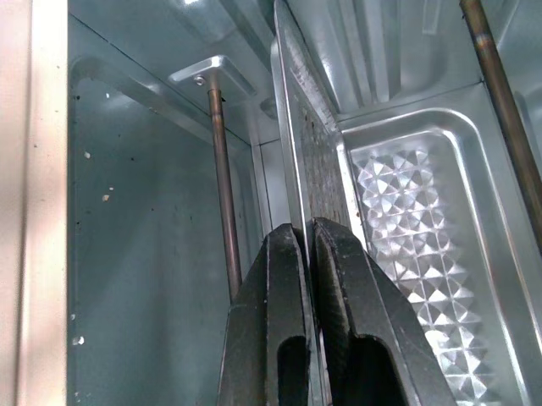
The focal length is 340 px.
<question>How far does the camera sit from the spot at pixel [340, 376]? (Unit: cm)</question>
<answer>6.5 centimetres from the camera.</answer>
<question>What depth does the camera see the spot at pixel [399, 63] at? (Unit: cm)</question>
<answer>It's about 21.6 centimetres away.</answer>
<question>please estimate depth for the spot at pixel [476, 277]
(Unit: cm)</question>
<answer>Roughly 22.7 centimetres.</answer>
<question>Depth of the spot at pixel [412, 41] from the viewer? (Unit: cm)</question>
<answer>Estimated at 19.8 centimetres.</answer>
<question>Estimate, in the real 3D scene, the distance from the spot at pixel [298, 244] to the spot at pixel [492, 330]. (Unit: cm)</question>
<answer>It's about 20.7 centimetres.</answer>
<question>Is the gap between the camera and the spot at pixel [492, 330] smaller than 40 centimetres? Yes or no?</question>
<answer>Yes.</answer>
